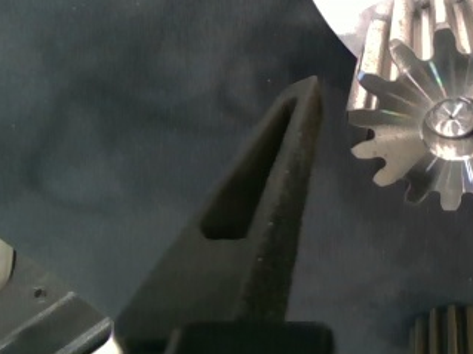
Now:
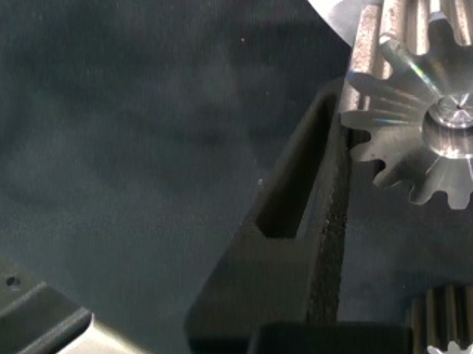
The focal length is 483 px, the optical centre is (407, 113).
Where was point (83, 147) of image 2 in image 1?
[122, 171]
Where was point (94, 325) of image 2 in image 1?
[113, 337]
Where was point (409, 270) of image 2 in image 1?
[414, 290]
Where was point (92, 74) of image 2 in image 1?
[135, 108]
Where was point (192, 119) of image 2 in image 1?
[220, 148]
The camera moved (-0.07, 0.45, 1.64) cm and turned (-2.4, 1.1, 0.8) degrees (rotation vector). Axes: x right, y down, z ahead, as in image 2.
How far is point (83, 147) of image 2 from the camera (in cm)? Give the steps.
Match in image 1: (122, 171)
Lens distortion: small
With the camera's turn undone = (122, 171) rotated by (2.4, -1.1, -0.8) degrees = (111, 155)
Disparity in x = 111 − 83 = 28 px
Pixels from centre = 111 − 407 = -296 px
Depth = (focal length × move right − pixels from centre × move ahead) ÷ disparity = (483 × (-0.07) − (-296) × 1.64) ÷ 28 = (-33.81 − (-485.44)) ÷ 28 = 451.63 ÷ 28 = 16.1 cm
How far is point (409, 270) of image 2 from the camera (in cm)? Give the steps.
Match in image 1: (414, 290)
Lens distortion: small
With the camera's turn undone = (414, 290) rotated by (2.4, -1.1, -0.8) degrees = (407, 267)
Disparity in y = 267 − 270 = -3 px, too small to triangulate
Depth ≈ 18.7 cm
